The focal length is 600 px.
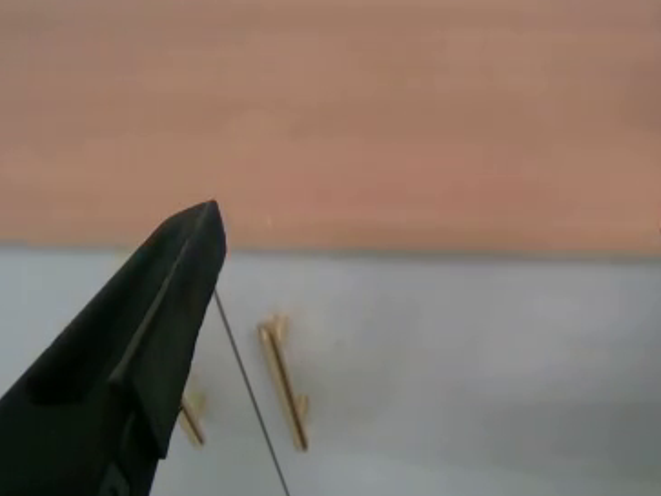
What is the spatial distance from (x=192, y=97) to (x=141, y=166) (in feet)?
0.263

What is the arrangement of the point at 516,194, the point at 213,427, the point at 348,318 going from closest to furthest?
the point at 516,194 → the point at 348,318 → the point at 213,427

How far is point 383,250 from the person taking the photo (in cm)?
32.3

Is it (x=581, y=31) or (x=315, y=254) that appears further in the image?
(x=581, y=31)

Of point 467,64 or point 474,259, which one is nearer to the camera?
point 474,259

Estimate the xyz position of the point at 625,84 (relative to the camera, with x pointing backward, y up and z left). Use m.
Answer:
(-0.380, 0.111, -0.200)

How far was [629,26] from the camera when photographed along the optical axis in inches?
17.84

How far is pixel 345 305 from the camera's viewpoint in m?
0.364

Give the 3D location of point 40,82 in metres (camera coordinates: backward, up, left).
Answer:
(-0.449, 0.118, 0.205)

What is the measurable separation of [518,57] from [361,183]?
0.187m

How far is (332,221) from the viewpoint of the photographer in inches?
11.95

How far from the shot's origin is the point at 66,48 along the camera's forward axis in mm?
493

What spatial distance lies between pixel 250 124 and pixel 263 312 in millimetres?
117

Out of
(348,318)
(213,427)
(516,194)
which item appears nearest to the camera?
(516,194)

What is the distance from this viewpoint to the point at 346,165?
1.107 feet

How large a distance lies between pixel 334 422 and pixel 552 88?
304 millimetres

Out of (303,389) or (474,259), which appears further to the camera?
(303,389)

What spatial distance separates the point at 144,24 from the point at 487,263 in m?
0.368

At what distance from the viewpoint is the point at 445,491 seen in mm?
566

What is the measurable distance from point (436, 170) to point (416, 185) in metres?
0.017

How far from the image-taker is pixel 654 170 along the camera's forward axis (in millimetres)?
308

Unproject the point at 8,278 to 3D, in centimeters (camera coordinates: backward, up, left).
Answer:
(-38.2, -1.8, 19.3)

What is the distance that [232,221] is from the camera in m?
0.311
